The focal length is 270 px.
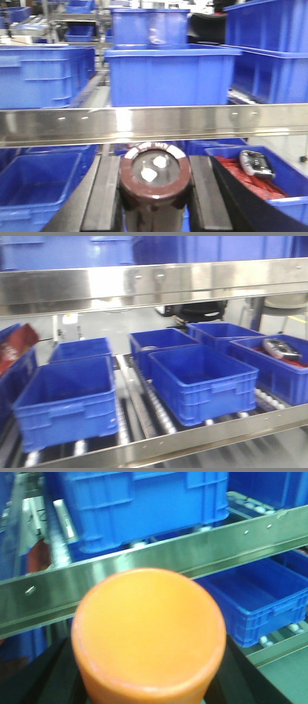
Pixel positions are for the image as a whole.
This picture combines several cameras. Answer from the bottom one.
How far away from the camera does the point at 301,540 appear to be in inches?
23.96

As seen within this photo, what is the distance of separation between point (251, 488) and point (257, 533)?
0.752 feet

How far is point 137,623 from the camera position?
0.278 feet

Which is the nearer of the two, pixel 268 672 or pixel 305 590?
pixel 305 590

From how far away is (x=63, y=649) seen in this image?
0.327 feet

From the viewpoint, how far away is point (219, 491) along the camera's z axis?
54.1 centimetres

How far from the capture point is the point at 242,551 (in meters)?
0.553

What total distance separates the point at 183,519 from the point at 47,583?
0.296 m

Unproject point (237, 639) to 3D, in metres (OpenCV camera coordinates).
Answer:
(0.297, 0.182, 0.994)

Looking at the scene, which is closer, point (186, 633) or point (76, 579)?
point (186, 633)

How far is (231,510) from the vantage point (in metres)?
0.704

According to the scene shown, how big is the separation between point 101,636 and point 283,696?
53 mm

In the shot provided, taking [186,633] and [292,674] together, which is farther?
[292,674]

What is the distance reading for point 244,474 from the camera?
716 mm

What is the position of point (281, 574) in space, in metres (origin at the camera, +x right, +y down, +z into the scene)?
(0.491, -0.052, 1.075)

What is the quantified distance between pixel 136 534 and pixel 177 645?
0.458 metres

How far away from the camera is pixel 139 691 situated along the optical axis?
0.071m
